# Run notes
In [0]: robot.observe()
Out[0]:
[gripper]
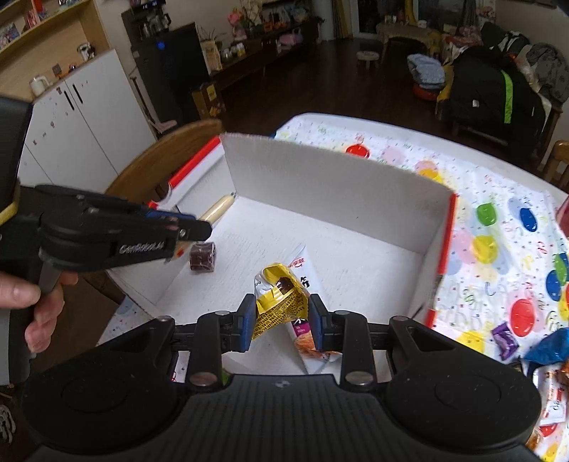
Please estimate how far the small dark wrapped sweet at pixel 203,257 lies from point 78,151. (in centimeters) about 160.3 centimeters
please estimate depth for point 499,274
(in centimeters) about 25.0 centimeters
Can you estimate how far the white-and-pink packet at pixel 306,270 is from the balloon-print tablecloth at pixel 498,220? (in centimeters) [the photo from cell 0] about 30.1 centimeters
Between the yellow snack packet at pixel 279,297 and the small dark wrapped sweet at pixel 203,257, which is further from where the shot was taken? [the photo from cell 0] the small dark wrapped sweet
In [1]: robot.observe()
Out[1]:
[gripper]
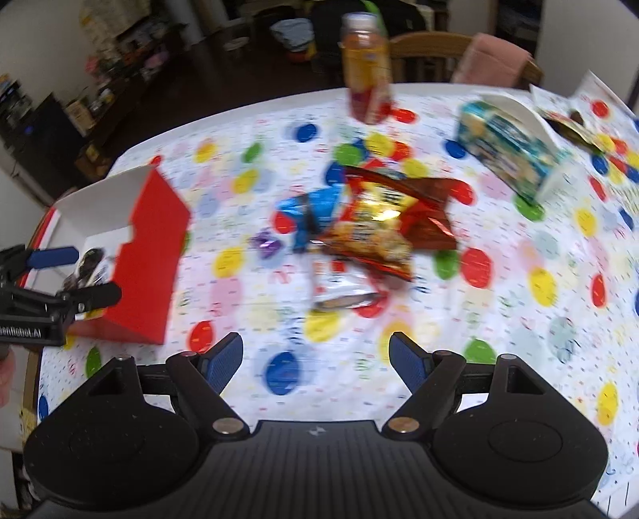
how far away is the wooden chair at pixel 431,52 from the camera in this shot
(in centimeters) about 61.7 centimeters
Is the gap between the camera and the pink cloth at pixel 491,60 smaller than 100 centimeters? yes
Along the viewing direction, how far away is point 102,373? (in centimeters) about 6.9 centimeters
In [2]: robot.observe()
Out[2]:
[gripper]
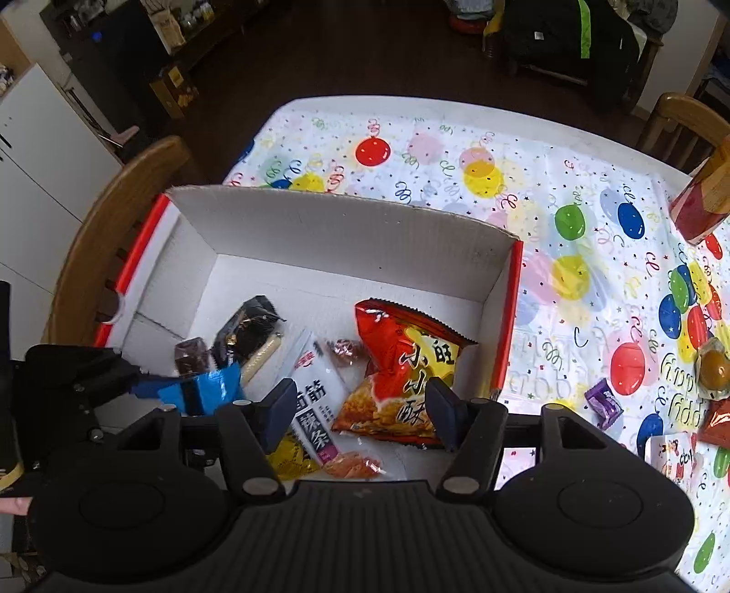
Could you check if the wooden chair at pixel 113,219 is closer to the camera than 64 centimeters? yes
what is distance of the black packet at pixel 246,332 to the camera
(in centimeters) about 27.1 centimeters
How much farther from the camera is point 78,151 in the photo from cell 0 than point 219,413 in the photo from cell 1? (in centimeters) 118.8 centimeters
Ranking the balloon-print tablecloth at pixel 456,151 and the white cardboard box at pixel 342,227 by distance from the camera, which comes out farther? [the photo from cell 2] the balloon-print tablecloth
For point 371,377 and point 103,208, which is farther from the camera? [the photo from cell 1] point 103,208
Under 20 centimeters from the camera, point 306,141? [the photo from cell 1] no
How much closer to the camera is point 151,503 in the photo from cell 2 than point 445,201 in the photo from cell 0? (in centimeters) 17.0 centimeters
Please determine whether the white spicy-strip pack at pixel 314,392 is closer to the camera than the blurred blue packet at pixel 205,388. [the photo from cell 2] no
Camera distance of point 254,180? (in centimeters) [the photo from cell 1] about 42.9 centimeters
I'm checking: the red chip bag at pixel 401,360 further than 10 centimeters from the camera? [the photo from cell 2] yes
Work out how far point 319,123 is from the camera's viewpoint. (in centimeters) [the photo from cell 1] about 46.8 centimeters
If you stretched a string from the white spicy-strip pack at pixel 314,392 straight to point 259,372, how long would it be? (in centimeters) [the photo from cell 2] about 7.9 centimeters
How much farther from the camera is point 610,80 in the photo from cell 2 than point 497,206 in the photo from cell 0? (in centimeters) 74.0 centimeters
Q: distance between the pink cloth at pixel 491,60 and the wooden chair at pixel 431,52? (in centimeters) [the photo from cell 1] about 17.0 centimeters
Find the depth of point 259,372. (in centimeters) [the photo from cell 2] about 29.1 centimeters
